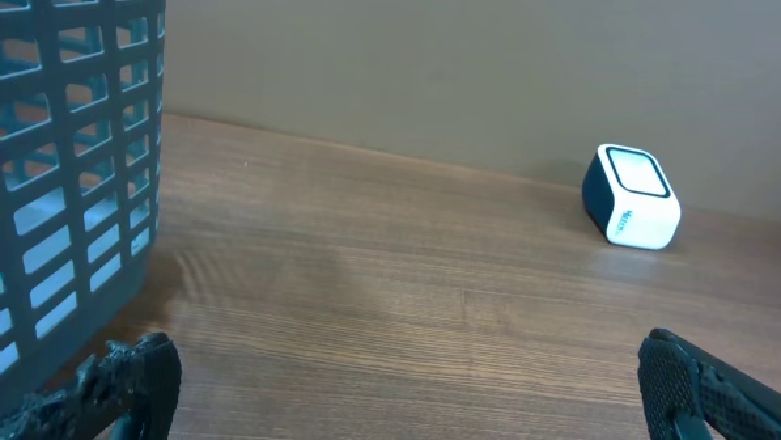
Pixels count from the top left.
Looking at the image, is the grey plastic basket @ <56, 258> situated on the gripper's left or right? I'd say left.
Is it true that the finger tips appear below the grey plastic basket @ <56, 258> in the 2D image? Yes.
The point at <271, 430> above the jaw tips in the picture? No.
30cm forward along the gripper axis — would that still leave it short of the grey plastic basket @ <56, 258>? No.
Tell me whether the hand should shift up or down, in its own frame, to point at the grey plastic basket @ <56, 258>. Move the gripper down.
